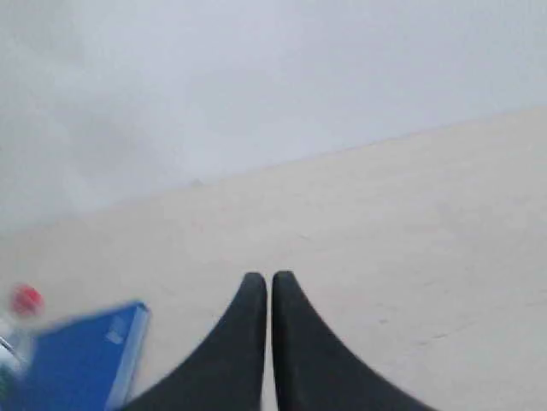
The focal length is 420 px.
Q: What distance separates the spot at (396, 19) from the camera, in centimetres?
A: about 57.6 centimetres
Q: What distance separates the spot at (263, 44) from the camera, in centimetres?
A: about 59.8 centimetres
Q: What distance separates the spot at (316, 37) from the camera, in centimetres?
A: about 59.1 centimetres
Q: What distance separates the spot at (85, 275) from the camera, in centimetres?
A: about 56.7 centimetres
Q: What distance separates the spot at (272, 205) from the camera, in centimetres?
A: about 59.3 centimetres
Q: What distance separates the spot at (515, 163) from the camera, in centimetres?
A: about 52.5 centimetres
